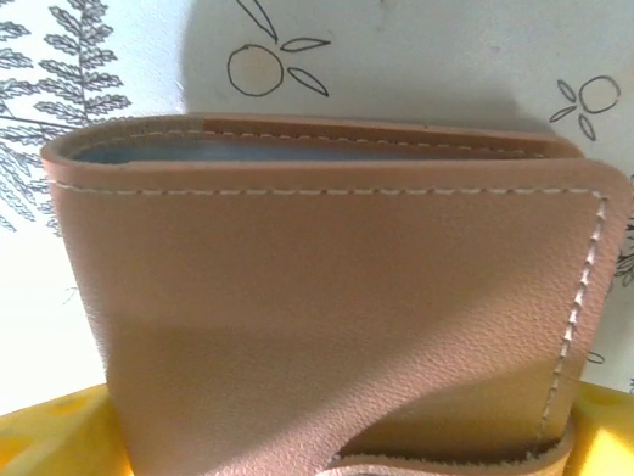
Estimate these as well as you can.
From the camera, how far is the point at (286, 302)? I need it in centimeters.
about 6.3 cm
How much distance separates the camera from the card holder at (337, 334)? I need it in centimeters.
about 6.4 cm
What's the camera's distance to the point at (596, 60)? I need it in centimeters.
about 6.7 cm
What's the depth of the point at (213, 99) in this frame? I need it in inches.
about 3.0 in
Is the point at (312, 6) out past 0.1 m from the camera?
no
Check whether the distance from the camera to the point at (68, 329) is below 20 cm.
yes
